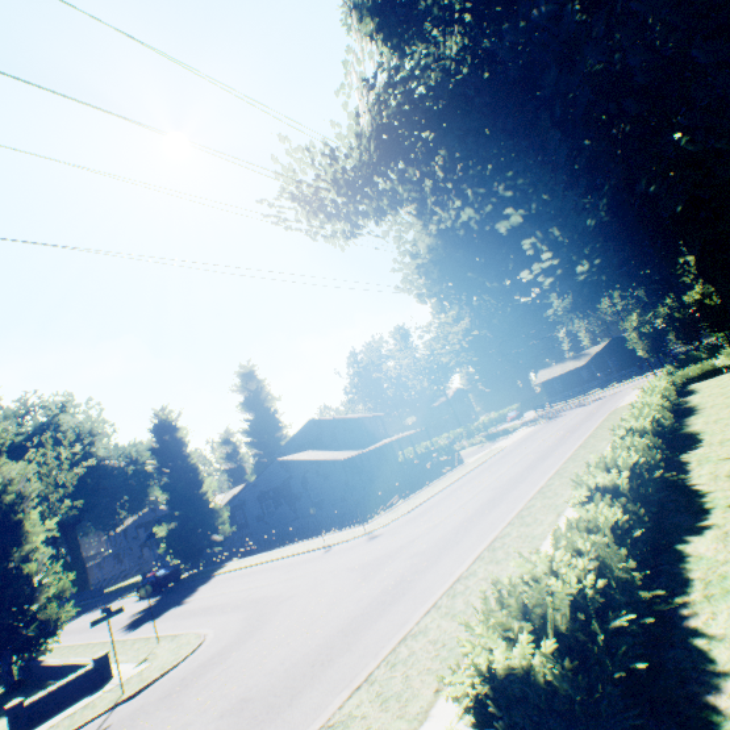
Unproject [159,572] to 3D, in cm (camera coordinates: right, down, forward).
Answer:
(-1723, 1729, 3519)

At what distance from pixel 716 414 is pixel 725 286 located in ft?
24.7

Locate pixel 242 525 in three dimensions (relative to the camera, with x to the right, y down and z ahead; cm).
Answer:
(-1679, 2168, 5749)

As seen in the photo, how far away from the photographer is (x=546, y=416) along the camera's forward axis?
5604 centimetres

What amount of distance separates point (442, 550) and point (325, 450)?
30.6 m

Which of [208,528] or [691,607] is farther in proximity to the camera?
[208,528]

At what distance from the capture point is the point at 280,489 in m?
39.1

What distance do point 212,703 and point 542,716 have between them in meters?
8.70

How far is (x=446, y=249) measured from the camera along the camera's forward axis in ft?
58.1

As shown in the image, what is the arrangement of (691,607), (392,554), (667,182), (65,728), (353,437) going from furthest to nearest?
1. (353,437)
2. (392,554)
3. (65,728)
4. (667,182)
5. (691,607)

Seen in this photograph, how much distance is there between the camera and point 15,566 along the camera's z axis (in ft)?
70.6

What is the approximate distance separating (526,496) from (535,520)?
14.1 ft

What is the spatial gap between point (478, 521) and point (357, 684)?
32.5 ft

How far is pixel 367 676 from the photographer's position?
27.3ft

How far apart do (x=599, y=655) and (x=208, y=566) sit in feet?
133

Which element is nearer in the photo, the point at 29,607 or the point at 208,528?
the point at 29,607

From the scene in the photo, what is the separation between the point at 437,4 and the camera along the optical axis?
373 inches

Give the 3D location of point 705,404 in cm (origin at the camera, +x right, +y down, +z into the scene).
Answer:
(1699, 192, 2214)

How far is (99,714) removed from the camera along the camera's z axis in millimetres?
12018

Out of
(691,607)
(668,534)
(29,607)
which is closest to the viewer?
(691,607)

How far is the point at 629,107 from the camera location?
7413 mm

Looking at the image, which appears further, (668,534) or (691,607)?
(668,534)

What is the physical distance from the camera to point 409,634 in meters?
9.38
